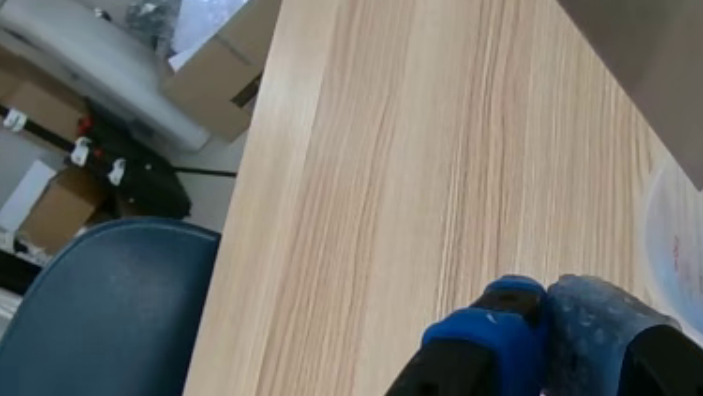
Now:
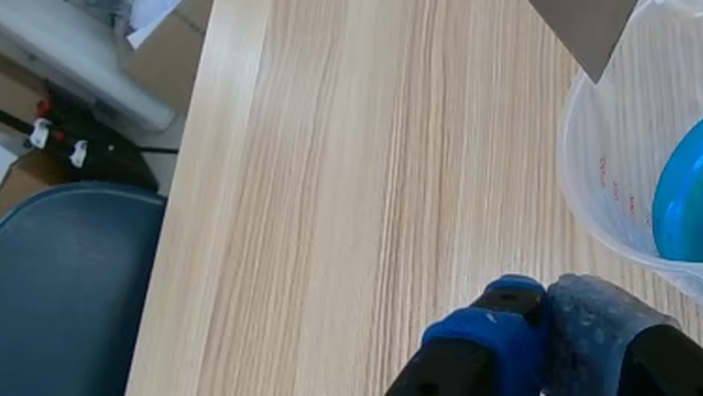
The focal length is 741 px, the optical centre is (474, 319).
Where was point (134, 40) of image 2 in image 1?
[174, 62]
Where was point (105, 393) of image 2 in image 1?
out of view
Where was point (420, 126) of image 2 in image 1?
[478, 181]
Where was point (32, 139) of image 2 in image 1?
[73, 157]
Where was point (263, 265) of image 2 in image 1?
[317, 308]
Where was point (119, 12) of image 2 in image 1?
[161, 35]
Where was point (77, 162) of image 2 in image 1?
[115, 180]
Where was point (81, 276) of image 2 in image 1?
[135, 308]
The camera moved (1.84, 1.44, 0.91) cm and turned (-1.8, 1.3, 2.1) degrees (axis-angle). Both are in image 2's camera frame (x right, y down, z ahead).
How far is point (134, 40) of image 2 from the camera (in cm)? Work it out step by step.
Match in image 1: (174, 62)
Lens distortion: small
Without the rotation = (174, 62) rotated by (1.8, -1.3, -2.1) degrees = (141, 45)
Shift in x = 141 - 134 = 7 px, too small to triangulate
Depth by eye ≈ 191.8 cm
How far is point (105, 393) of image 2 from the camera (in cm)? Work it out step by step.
Match in image 1: out of view, so can't triangulate
Depth by eye ≈ 48.9 cm
